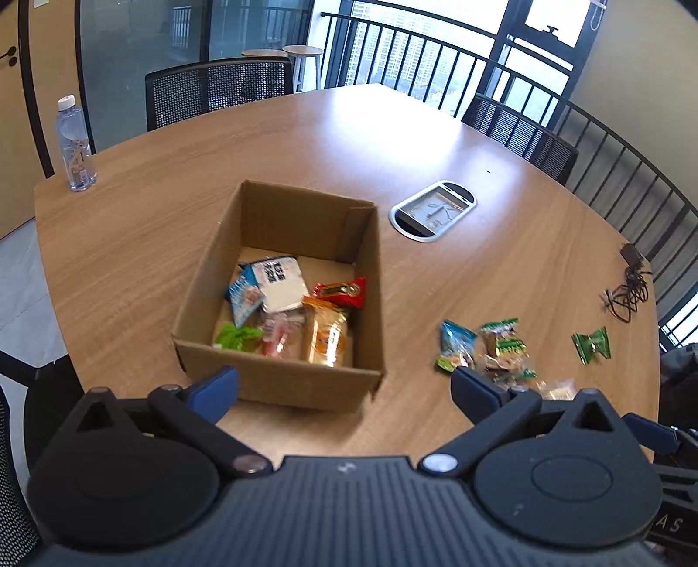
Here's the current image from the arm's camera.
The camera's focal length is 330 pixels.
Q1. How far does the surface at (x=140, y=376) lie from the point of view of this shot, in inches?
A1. 10.5

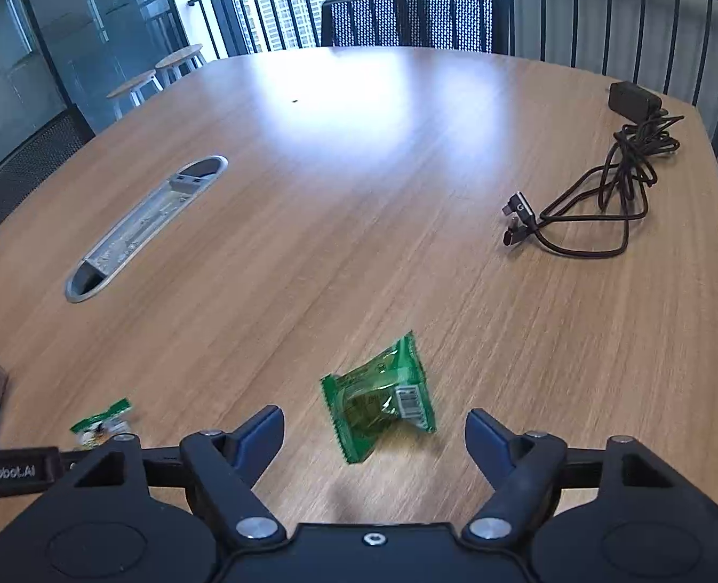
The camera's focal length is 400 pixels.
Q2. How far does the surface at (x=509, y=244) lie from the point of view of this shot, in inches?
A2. 10.3

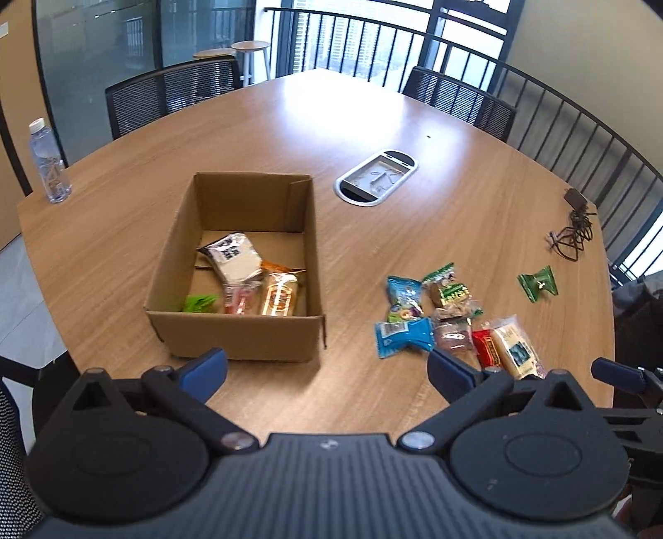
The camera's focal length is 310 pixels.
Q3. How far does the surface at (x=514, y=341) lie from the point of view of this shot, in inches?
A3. 13.3

